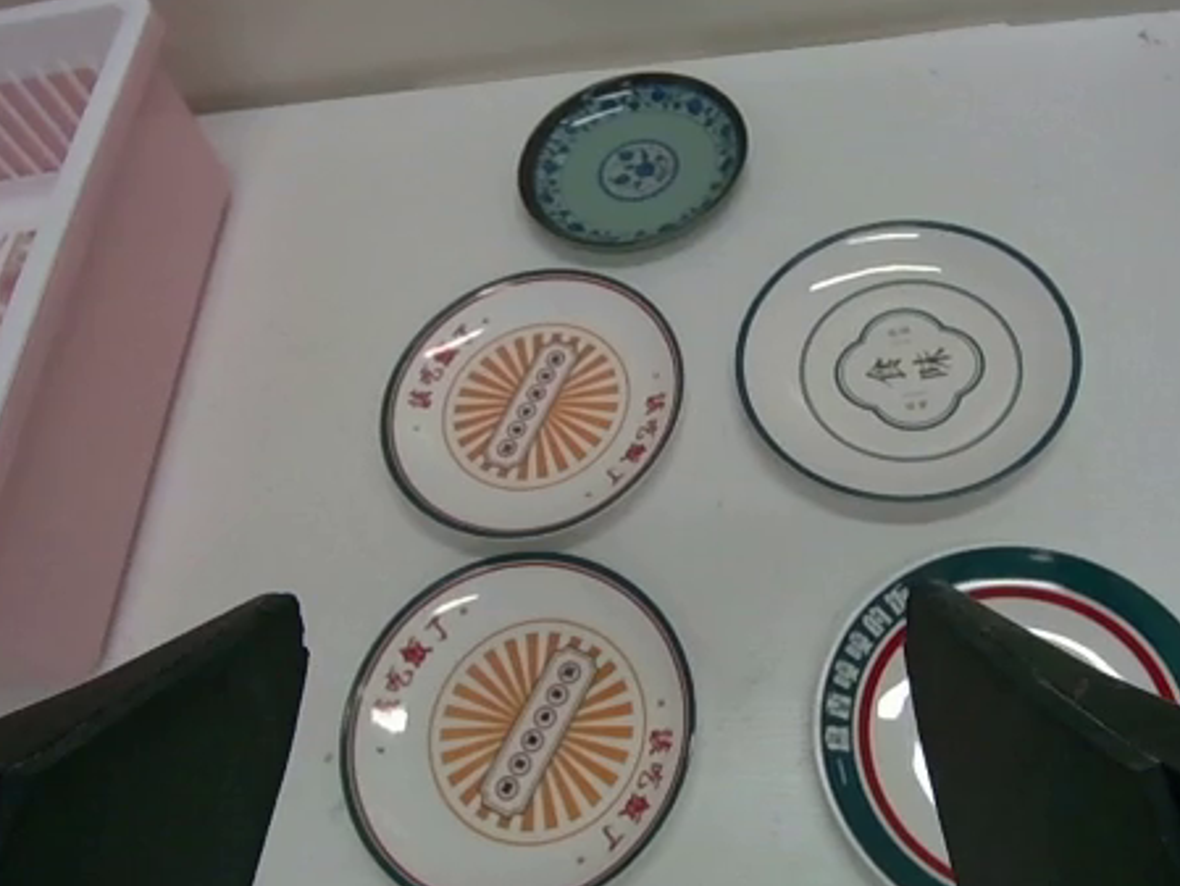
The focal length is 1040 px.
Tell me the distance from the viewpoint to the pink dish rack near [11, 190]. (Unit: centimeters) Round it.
76 cm
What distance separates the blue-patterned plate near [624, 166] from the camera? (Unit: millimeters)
681 mm
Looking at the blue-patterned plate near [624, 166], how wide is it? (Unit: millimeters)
147 mm
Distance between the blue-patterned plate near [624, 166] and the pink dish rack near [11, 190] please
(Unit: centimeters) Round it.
46 cm
